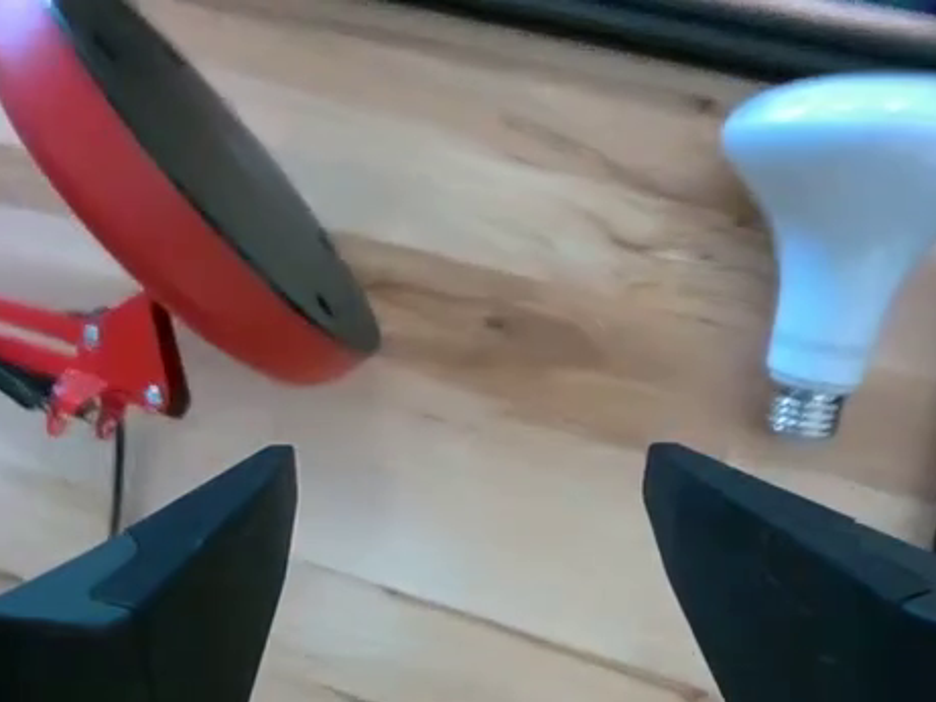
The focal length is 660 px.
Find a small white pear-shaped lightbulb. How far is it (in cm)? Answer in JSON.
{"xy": [882, 193], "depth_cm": 19.6}
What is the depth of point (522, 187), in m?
0.274
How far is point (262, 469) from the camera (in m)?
0.093
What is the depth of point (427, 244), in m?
0.278
